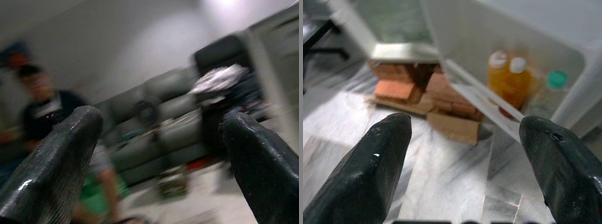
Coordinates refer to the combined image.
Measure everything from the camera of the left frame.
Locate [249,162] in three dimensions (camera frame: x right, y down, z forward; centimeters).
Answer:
(4.0, 2.0, 7.7)

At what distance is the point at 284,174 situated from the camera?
0.201 ft

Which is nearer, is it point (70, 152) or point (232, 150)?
point (70, 152)

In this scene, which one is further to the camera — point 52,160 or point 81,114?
point 81,114

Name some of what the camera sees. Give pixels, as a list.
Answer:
- seated person [47, 112]

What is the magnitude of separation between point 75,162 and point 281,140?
0.075 m

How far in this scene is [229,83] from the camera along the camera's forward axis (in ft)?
3.248

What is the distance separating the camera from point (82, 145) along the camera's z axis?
2.98 inches

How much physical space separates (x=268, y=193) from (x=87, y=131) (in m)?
0.072

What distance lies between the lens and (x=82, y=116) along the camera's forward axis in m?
0.084

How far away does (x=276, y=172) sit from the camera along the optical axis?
0.064 meters

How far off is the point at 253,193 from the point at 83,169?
0.068 meters

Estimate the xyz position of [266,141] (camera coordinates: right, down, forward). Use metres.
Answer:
(0.042, 0.010, 0.070)

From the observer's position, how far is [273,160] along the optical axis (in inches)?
2.54

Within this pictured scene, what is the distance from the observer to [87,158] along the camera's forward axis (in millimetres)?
83

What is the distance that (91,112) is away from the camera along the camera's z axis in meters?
0.092

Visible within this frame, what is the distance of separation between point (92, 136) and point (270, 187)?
0.072m
